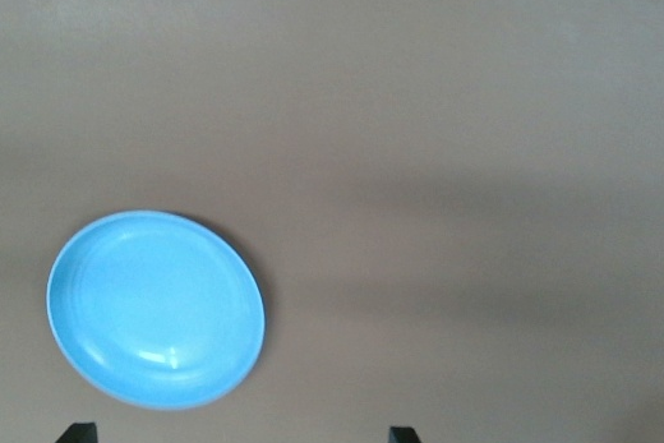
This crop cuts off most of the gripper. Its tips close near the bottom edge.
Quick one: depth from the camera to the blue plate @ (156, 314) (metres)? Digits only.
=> 0.47
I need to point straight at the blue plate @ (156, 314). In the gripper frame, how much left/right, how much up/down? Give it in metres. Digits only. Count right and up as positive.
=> (-0.10, -0.03)
